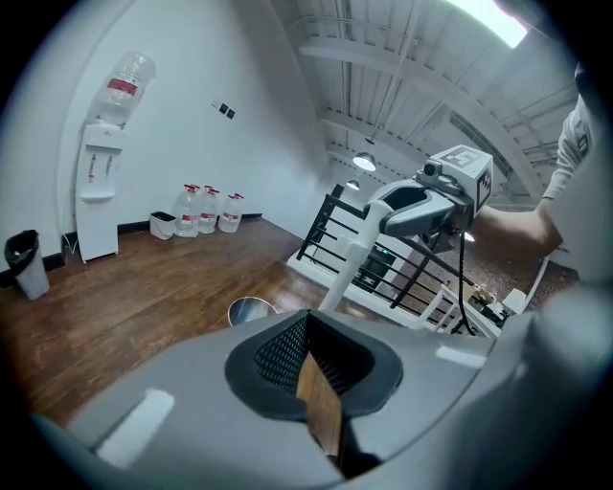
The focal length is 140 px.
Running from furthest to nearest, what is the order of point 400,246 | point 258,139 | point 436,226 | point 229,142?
point 400,246
point 258,139
point 229,142
point 436,226

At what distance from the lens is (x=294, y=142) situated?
2656 mm

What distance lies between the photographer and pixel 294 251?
2307 mm

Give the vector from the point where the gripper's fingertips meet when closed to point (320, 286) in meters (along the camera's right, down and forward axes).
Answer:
(0.145, 0.471, 1.553)

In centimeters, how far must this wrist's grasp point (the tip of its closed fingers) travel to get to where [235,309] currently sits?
67.8

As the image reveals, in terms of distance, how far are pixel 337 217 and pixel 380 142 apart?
385.2 centimetres

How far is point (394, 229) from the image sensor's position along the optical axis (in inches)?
5.95

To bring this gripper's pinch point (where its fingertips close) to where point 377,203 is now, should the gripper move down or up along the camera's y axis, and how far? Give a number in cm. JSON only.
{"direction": "up", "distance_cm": 10.1}

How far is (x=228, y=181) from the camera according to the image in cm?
176.1

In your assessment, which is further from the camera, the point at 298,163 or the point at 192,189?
the point at 298,163

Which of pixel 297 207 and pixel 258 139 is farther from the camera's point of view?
pixel 297 207

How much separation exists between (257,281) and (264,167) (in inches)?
79.44

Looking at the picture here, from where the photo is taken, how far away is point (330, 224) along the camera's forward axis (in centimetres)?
623.9

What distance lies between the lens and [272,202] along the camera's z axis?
10.859 ft

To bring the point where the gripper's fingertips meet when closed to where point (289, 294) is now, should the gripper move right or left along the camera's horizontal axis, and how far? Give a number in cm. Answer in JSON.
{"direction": "left", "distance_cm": 17.2}

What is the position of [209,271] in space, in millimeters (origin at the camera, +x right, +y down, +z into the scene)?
(-805, 239, 1048)

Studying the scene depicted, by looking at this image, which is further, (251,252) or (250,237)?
(250,237)

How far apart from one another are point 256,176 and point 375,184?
5.475 metres

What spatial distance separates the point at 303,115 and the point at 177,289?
3.269 meters

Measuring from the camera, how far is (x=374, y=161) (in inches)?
98.70

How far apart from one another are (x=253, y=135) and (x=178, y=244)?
1.659 meters

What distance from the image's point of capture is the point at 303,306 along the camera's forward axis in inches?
47.89

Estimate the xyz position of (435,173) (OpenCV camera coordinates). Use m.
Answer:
(0.186, -0.100, 0.158)

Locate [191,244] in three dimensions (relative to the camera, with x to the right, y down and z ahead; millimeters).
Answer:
(-1140, 22, 1200)

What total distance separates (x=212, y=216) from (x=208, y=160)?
2.125 ft

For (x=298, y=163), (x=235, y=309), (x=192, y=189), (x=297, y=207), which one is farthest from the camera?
(x=297, y=207)

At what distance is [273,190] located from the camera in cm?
306.0
